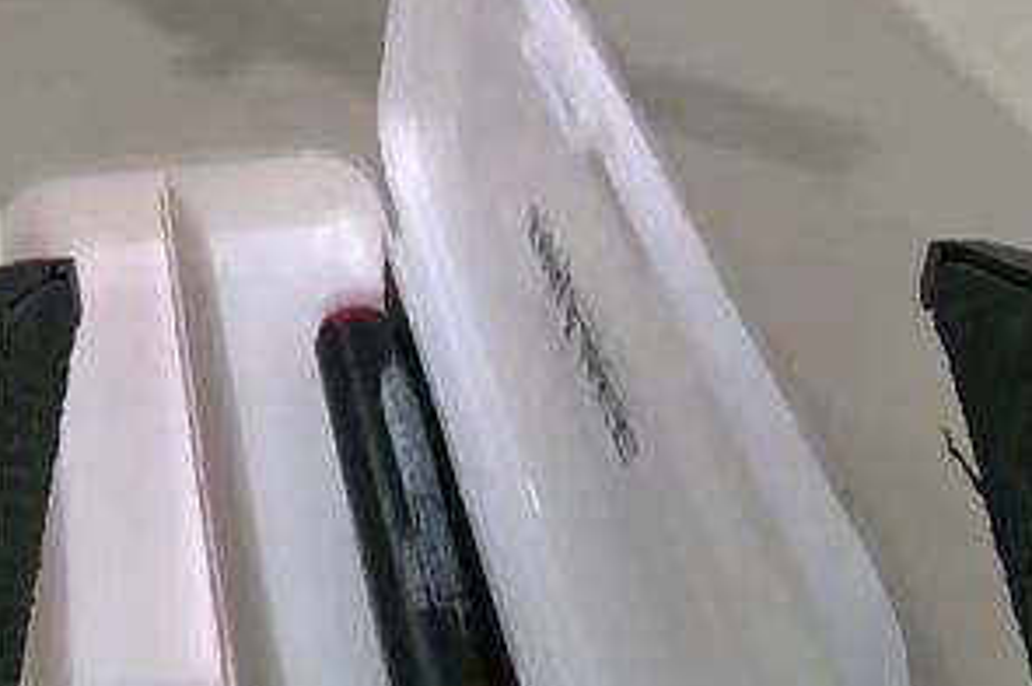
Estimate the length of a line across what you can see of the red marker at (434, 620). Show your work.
Physical size ≈ 1.8 cm
Opposite edges: (379, 633), (482, 609)
Size in the image = √((482 - 379)² + (633 - 609)²) = 106 px
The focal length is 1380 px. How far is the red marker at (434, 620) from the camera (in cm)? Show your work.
Distance from the camera = focal length × physical size / size in the image = 1380 × 1.8 / 106 = 23.4 cm
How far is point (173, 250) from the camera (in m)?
0.307
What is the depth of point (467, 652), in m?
0.224
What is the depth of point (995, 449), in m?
0.093
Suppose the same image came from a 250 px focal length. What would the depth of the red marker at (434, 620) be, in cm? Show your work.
Distance from the camera = focal length × physical size / size in the image = 250 × 1.8 / 106 = 4.2 cm
